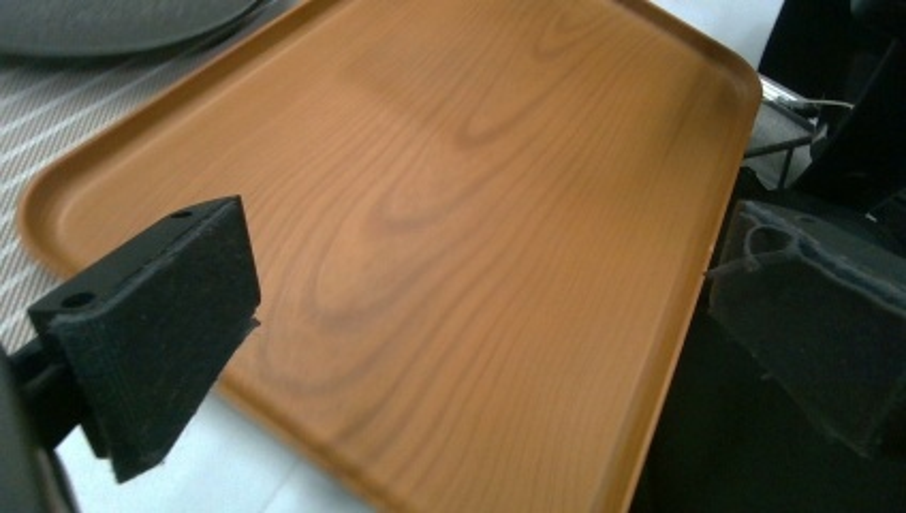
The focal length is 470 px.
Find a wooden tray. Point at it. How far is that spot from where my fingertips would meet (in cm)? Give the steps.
Where the fingertips would meet: pixel (473, 236), depth ≈ 10.8 cm
Wooden tray: pixel (477, 150), depth ≈ 25.4 cm
Ahead = object depth − fingertip depth = 25.4 − 10.8 = 14.6 cm
Right of the fingertips ≈ 0.9 cm
Down from the fingertips ≈ -5.3 cm
Total distance = √(ahead² + right² + down²) = √(14.6² + 0.9² + (-5.3)²) = 15.6 cm
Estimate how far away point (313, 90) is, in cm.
24.7
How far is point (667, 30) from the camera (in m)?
0.348
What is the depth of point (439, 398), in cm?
18.9
